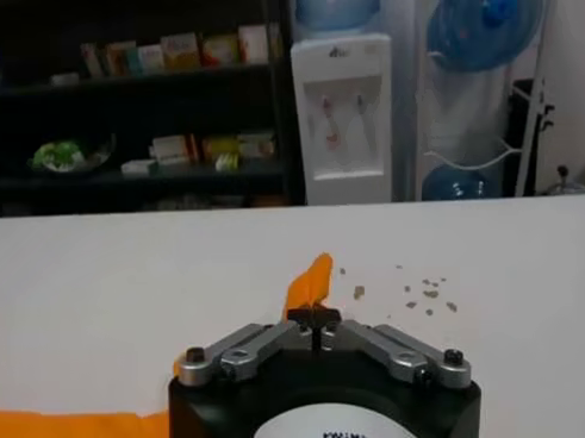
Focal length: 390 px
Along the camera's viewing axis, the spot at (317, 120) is 128.7 centimeters out.
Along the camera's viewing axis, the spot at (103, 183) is 161.3 centimeters out.
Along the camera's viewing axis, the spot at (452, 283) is 30.8 centimeters out.
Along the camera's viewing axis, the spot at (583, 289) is 28.3 centimeters out.
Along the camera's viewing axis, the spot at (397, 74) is 152.7 centimeters out.
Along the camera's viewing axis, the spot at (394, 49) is 148.9 centimeters out.
